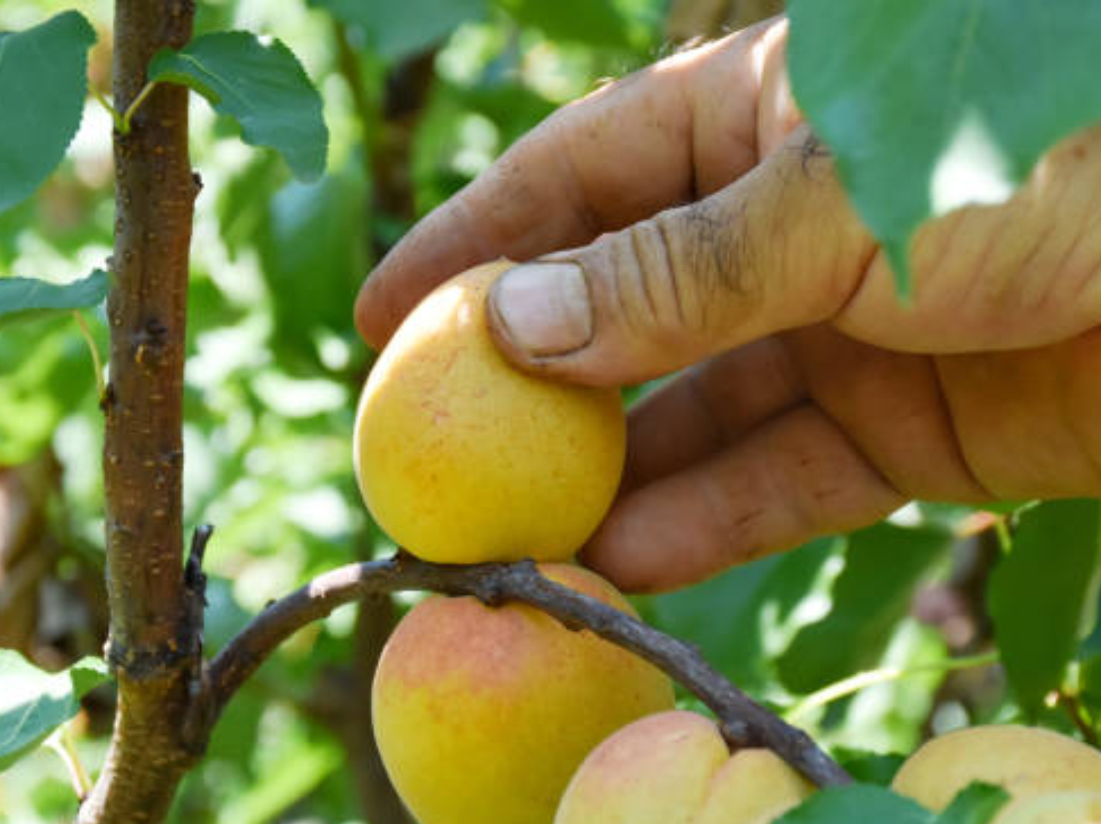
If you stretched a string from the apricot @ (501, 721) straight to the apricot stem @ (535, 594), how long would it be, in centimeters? Roughly 2.1 cm in a straight line.
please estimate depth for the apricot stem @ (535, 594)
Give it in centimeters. 41.1 cm, roughly.
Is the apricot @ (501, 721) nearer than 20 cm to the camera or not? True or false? false
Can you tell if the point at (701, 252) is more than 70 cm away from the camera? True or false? false
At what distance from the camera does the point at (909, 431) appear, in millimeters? I'd say 523 mm.
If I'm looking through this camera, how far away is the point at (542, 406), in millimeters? I'd say 429 mm.
